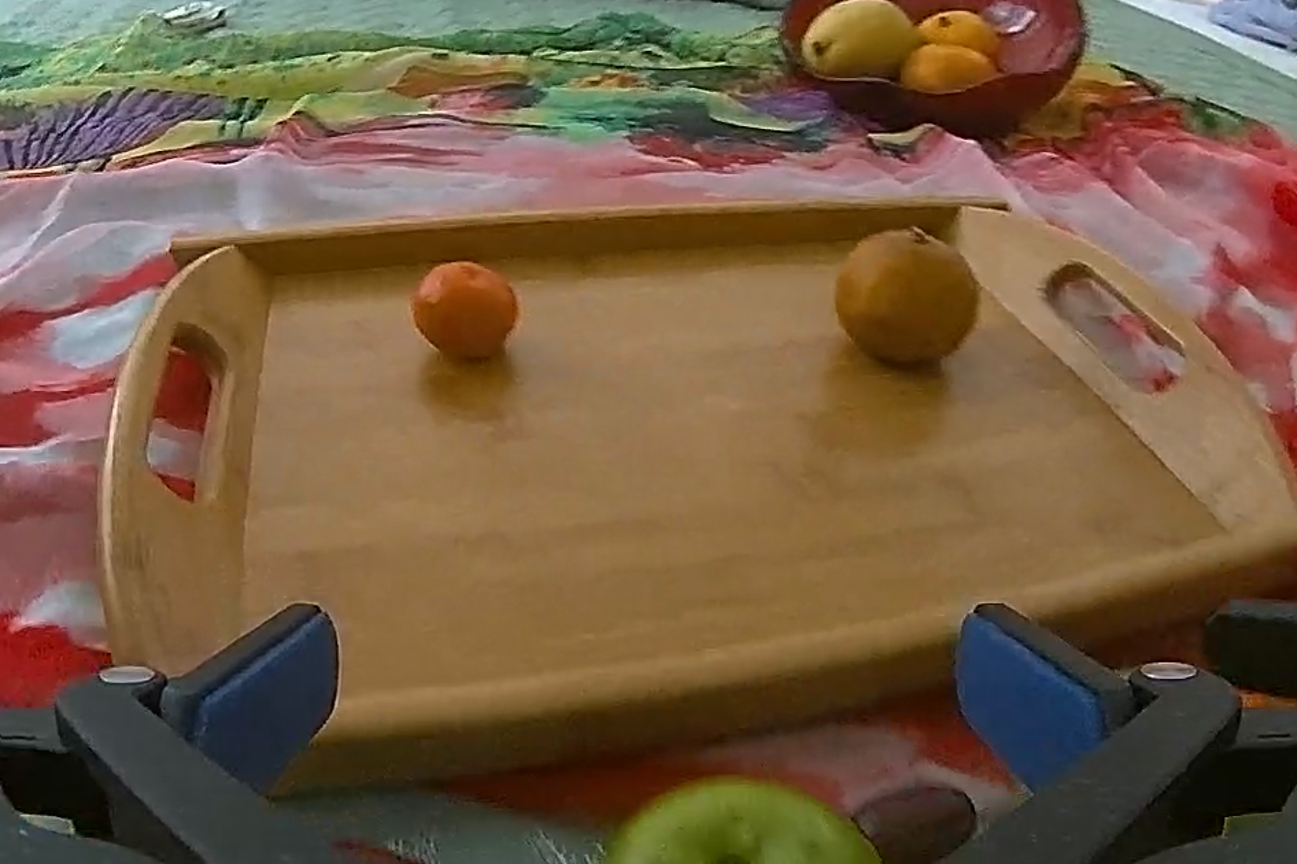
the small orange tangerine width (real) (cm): 4
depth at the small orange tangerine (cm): 33
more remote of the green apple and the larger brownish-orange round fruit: larger brownish-orange round fruit
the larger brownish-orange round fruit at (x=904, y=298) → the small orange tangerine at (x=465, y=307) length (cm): 15
